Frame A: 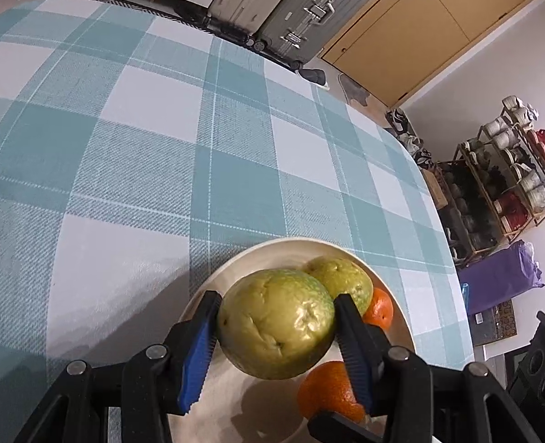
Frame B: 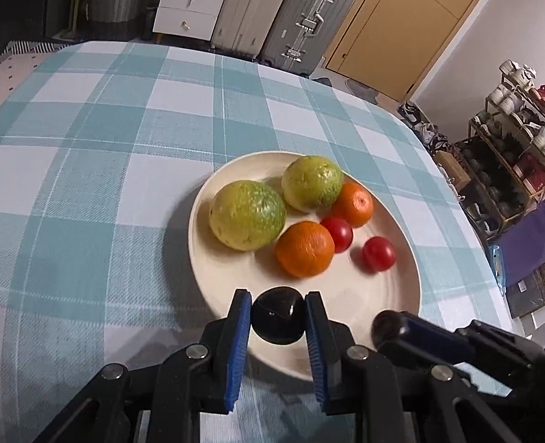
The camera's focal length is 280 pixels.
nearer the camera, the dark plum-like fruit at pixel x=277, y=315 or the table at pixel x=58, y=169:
The dark plum-like fruit.
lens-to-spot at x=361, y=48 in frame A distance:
1766 mm.
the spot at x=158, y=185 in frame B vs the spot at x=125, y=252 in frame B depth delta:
42 mm.
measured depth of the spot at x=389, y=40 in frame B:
1760 mm.
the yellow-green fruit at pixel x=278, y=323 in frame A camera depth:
91 mm.
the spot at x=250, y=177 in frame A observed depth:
212 mm.
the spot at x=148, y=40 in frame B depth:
1265 mm.
